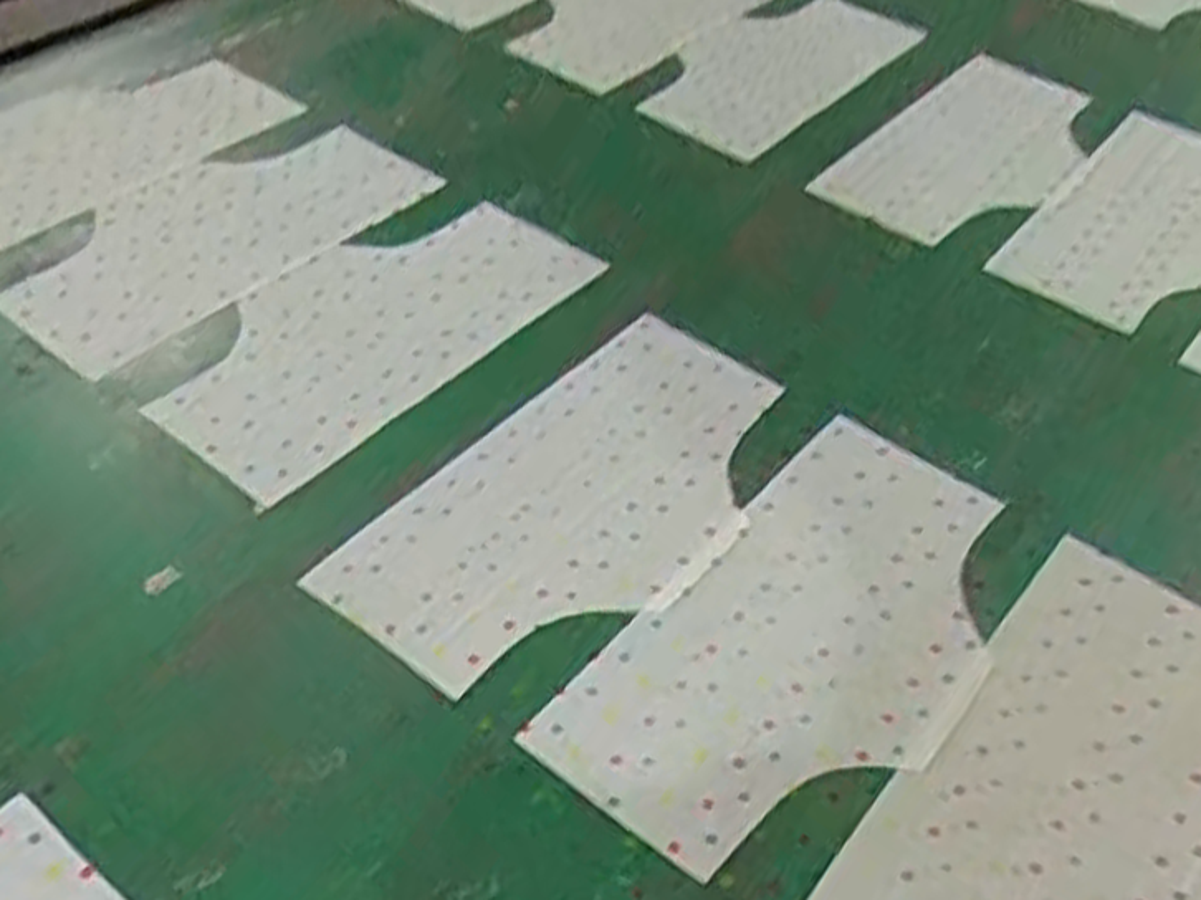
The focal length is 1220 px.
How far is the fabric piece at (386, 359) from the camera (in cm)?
84.2
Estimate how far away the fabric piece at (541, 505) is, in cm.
73.8
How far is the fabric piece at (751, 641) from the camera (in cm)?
67.6
